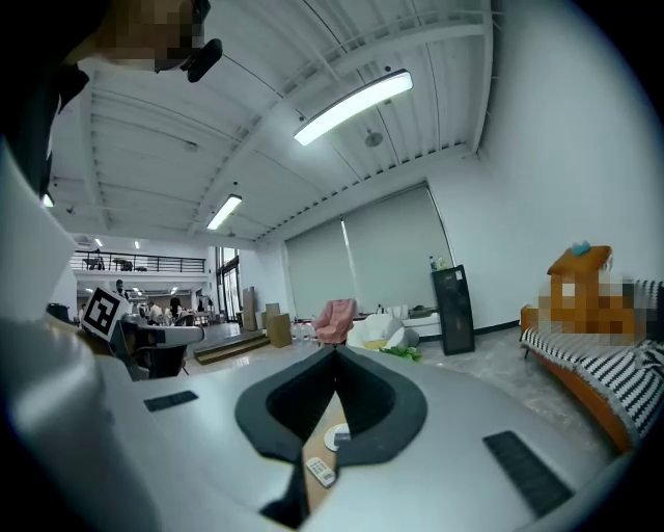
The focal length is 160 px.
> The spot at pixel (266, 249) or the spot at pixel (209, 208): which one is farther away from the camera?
The spot at pixel (266, 249).
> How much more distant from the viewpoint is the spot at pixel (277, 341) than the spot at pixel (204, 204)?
~1.05m.
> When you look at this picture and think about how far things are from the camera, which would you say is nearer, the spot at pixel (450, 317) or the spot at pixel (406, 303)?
The spot at pixel (450, 317).
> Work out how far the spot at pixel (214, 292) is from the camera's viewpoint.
~6.11m.
